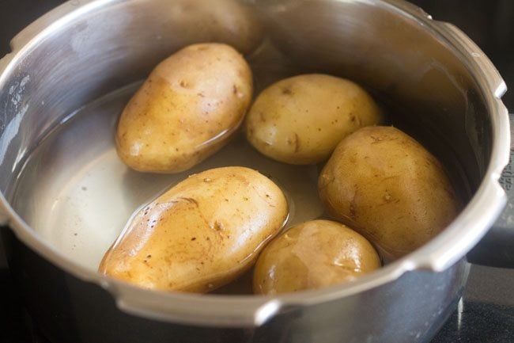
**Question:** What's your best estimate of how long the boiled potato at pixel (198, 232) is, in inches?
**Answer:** 3.5 in

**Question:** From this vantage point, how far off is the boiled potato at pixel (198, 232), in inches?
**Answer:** 18.3 in

